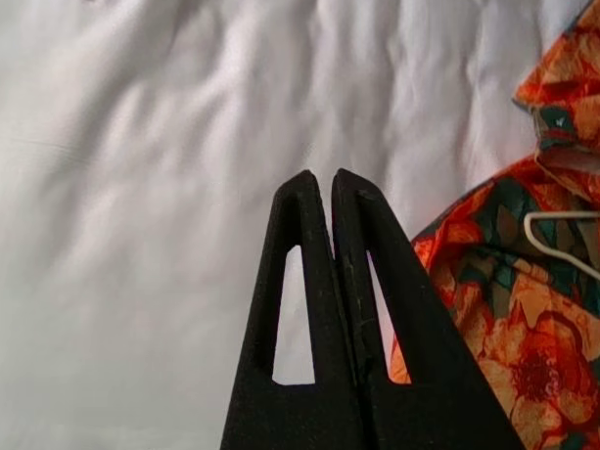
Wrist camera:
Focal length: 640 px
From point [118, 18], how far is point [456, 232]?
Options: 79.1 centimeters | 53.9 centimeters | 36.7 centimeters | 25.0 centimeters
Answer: 25.0 centimeters
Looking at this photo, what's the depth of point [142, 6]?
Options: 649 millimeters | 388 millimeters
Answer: 388 millimeters
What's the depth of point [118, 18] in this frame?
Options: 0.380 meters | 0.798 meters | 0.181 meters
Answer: 0.380 meters
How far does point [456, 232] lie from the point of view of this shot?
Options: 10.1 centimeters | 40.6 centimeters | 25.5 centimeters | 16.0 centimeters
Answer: 40.6 centimeters
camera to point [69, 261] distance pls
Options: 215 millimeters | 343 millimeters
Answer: 343 millimeters
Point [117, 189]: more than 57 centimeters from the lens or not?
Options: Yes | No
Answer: No
